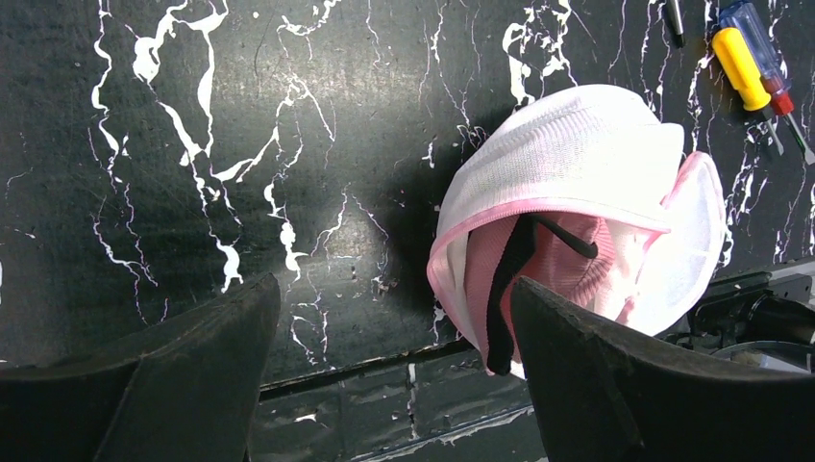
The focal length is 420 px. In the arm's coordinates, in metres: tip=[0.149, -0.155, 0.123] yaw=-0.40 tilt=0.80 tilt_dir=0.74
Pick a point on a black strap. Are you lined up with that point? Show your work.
Black strap: pixel (522, 243)
Spot straight below the gripper: (323, 237)
Error right in the picture ≈ 0.072 m
Error up in the picture ≈ 0.007 m
Picture right, in the arm's axes = (cos(yaw), sin(yaw)) = (cos(-0.40), sin(-0.40)) = (0.921, -0.389)
Picture up, in the arm's axes = (-sin(yaw), cos(yaw)) = (0.389, 0.921)
Move = error right * picture right + error up * picture up = 0.072 * (0.921, -0.389) + 0.007 * (0.389, 0.921) = (0.069, -0.022) m
New position = tip + move = (0.149, -0.155) + (0.069, -0.022) = (0.218, -0.177) m
Length of the move = sqrt(0.069^2 + (-0.022)^2) = 0.072 m
Lined up (within 0.02 m)? 0.072 >= 0.02, so no
